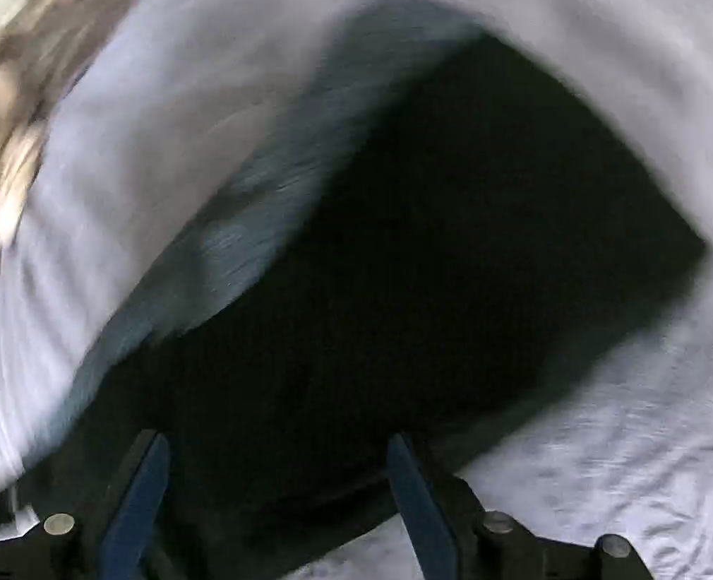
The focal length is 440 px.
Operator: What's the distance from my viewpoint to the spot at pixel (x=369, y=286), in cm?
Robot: It's 16 cm away.
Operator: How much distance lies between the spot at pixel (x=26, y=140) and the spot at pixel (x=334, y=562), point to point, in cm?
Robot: Just about 61 cm.
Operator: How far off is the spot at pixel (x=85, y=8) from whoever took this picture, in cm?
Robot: I'd say 35 cm.
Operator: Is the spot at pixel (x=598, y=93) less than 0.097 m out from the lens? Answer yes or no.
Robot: no
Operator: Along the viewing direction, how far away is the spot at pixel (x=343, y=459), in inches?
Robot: I'd estimate 6 in.
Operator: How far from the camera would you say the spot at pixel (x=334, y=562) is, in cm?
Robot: Depth: 16 cm.
